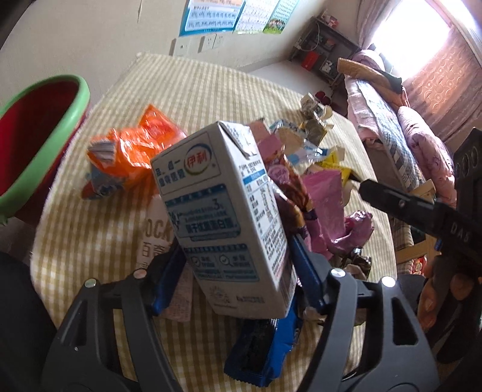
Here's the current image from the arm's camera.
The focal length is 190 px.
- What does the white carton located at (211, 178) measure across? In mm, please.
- 57 mm
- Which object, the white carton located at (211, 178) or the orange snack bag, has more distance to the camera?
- the orange snack bag
